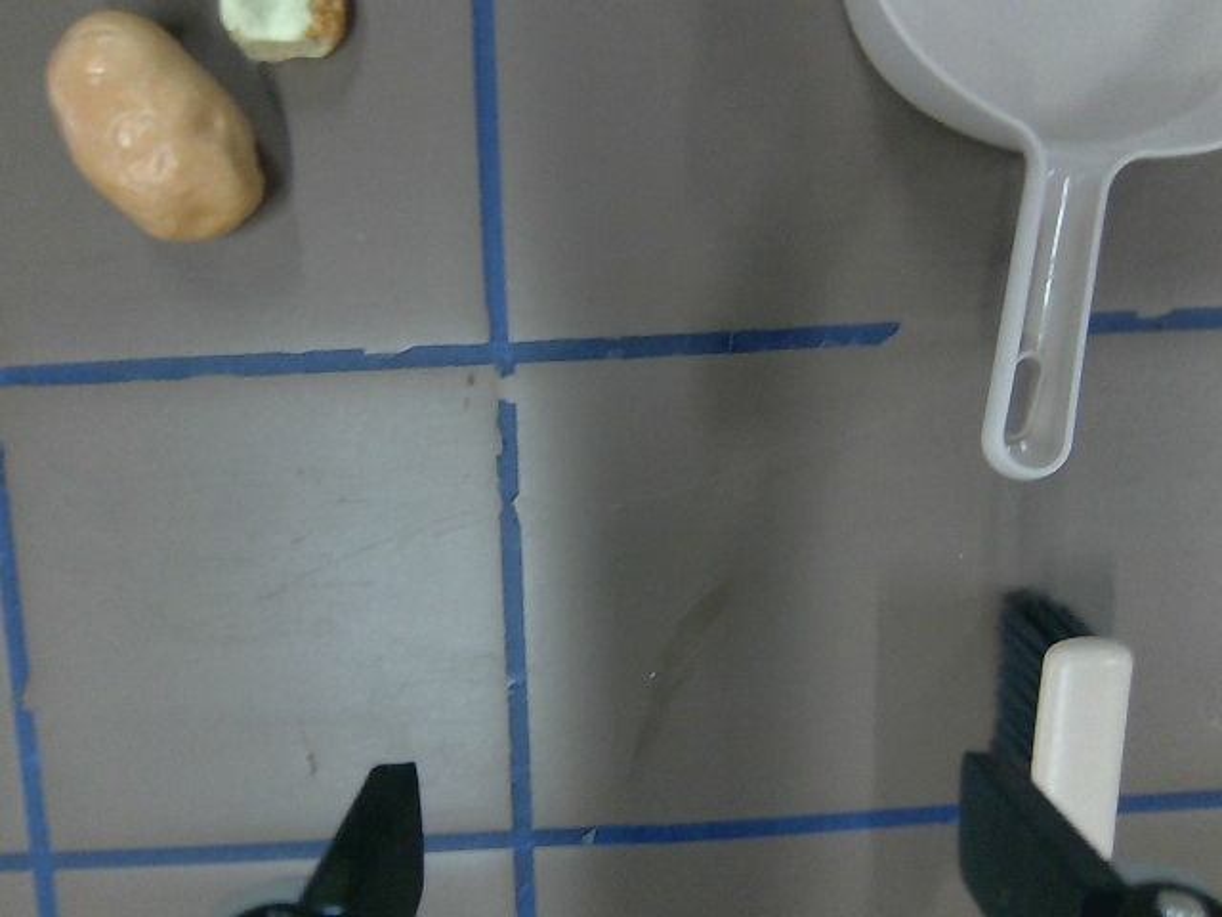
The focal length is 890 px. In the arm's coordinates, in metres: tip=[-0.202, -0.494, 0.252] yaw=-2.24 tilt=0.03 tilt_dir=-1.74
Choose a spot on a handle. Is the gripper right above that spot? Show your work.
Handle: at (1045, 314)
Spot straight below the gripper: (633, 526)
Error right in the image ≈ 0.157 m
Error up in the image ≈ 0.091 m
Image right, in the arm's axes = (cos(yaw), sin(yaw)) = (cos(-2.24), sin(-2.24)) = (-0.620, -0.784)
Image up, in the arm's axes = (-sin(yaw), cos(yaw)) = (0.784, -0.620)
Move = error right * image right + error up * image up = 0.157 * (-0.620, -0.784) + 0.091 * (0.784, -0.620) = (-0.026, -0.180) m
Goal = tip + move = (-0.202, -0.494) + (-0.026, -0.180) = (-0.228, -0.674) m
Length of the move = sqrt((-0.026)^2 + (-0.180)^2) = 0.182 m
Lined up (within 0.02 m)? 0.182 >= 0.02, so no
